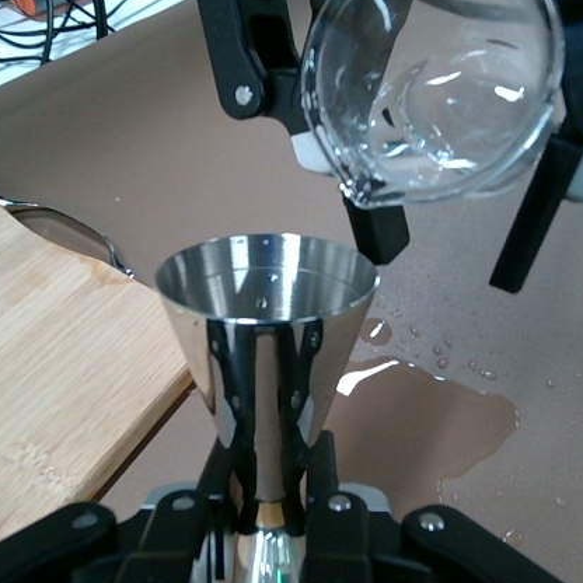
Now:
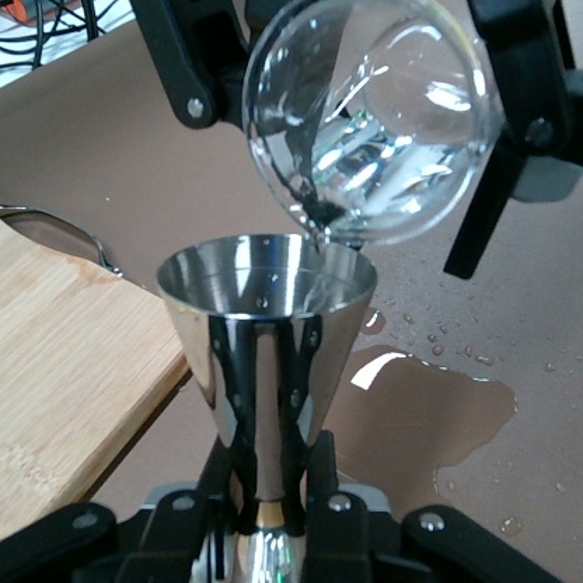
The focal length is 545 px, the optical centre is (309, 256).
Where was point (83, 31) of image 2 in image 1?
[92, 28]
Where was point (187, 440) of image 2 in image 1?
[197, 444]
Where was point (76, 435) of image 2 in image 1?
[89, 435]
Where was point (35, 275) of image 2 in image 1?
[47, 273]
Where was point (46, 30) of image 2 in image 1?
[56, 25]
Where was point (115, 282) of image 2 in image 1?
[128, 283]
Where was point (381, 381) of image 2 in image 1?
[386, 392]
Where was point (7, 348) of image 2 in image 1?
[19, 345]
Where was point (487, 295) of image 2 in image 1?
[490, 310]
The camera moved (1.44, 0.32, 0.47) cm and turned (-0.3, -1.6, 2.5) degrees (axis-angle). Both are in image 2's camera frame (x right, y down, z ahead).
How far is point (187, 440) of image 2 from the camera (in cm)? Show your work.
Match in image 1: (197, 444)
Lens distortion: small
Without the rotation = (197, 444) rotated by (0.3, 1.6, -2.5) degrees = (221, 444)
Parallax in x = 221 - 187 = 34 px
Pixels from centre = 221 - 309 = -88 px
Depth = (focal length × move right - pixels from centre × move ahead) / parallax = (545 × 1.44 - (-88) × 0.47) / 34 = (784.8 - (-41.36)) / 34 = 826.16 / 34 = 24.3 cm
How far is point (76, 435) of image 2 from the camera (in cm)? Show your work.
Match in image 1: (89, 435)
Lens distortion: small
Without the rotation = (89, 435) rotated by (0.3, 1.6, -2.5) degrees = (115, 439)
Parallax in x = 115 - 76 = 39 px
Pixels from centre = 115 - 309 = -194 px
Depth = (focal length × move right - pixels from centre × move ahead) / parallax = (545 × 1.44 - (-194) × 0.47) / 39 = (784.8 - (-91.18)) / 39 = 875.98 / 39 = 22.5 cm
